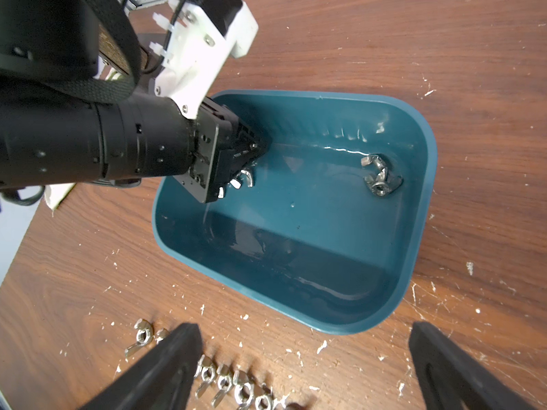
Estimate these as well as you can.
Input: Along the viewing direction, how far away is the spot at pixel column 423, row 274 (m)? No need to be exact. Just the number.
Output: 0.18
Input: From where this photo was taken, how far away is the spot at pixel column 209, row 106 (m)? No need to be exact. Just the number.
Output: 0.20
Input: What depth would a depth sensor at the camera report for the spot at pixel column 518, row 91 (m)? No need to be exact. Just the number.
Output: 0.19
